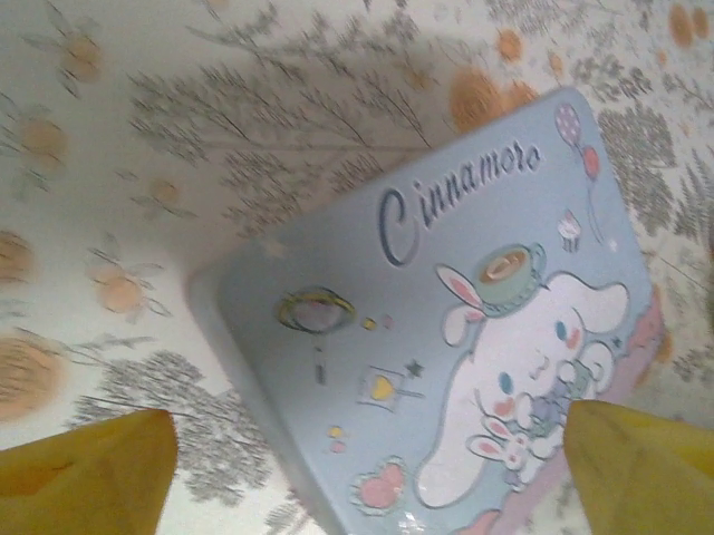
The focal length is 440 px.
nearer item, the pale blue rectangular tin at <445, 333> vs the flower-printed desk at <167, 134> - The pale blue rectangular tin
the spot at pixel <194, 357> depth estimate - 6.7 inches
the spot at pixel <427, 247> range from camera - 5.4 inches
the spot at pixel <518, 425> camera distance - 6.0 inches
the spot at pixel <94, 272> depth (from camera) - 6.2 inches
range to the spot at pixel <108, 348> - 6.2 inches
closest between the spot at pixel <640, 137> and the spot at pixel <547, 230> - The spot at pixel <547, 230>
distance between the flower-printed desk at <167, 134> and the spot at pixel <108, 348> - 3.3 inches
